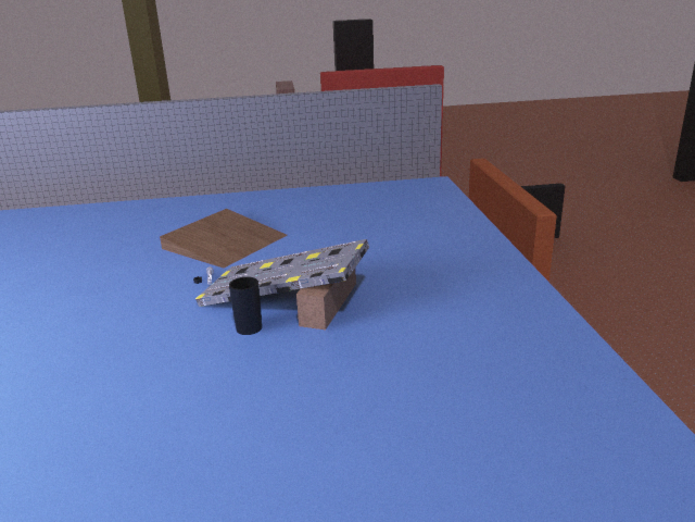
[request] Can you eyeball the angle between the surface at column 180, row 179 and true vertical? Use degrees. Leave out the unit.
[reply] 0
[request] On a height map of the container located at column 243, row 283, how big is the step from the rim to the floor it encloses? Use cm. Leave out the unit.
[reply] 5.0
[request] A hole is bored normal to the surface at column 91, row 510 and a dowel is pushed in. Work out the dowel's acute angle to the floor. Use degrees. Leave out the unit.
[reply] 90
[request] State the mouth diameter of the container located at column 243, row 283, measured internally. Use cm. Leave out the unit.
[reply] 2.6
